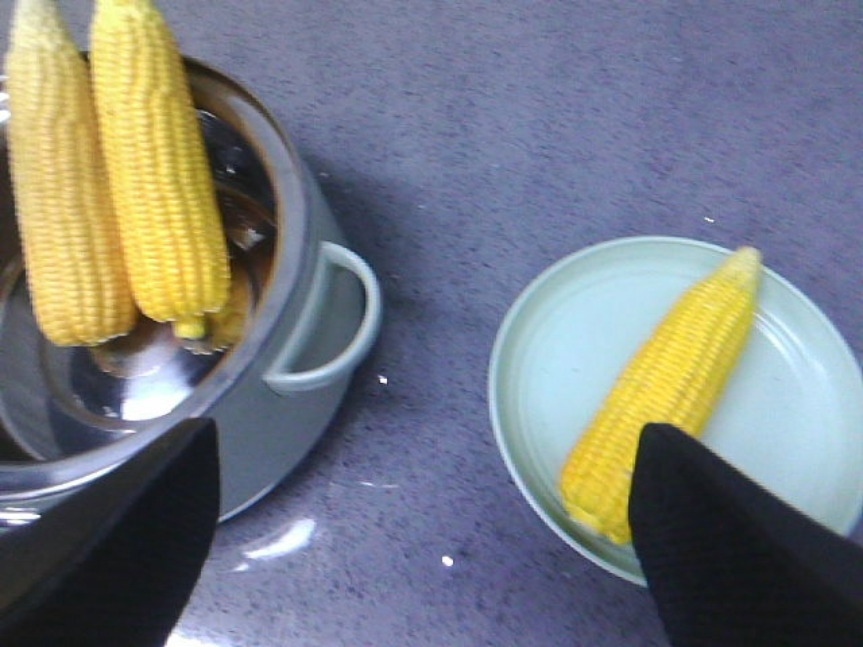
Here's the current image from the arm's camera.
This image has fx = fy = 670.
Operator: Would packing the corn away shrink the tally of items left of the gripper in the camera's view?
Robot: No
Operator: In the camera view, is neither 'the gripper is right of the corn' nor 'the corn is left of the gripper' false?
Robot: No
